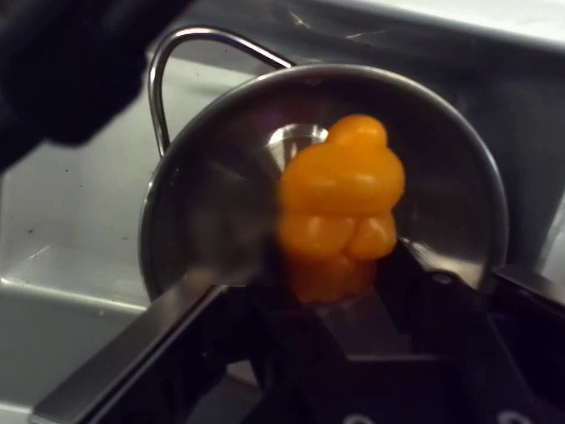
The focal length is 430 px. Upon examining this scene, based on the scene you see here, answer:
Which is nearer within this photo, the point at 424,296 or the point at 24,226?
the point at 424,296

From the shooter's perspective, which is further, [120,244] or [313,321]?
[120,244]

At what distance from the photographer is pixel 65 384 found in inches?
3.24

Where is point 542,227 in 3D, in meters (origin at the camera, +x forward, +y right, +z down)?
(0.146, 0.085, 0.005)

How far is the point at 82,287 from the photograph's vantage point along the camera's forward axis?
0.747 feet

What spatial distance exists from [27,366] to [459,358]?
0.180 metres

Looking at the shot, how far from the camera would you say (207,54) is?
0.681 feet

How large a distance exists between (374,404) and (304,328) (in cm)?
2.6

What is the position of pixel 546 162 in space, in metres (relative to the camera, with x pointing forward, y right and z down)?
(0.148, 0.087, -0.016)

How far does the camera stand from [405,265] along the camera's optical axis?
14.3 cm

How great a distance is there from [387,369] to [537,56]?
0.366ft

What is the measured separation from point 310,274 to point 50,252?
15.5cm

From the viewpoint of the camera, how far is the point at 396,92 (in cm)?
13.7

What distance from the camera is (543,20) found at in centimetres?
13.0

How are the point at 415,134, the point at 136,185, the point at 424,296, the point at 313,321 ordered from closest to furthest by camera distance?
the point at 313,321, the point at 424,296, the point at 415,134, the point at 136,185

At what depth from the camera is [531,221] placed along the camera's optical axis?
0.150 meters

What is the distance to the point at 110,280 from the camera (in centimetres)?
22.7

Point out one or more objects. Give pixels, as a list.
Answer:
- shiny silver pot (218, 199)
- loop handle (157, 88)
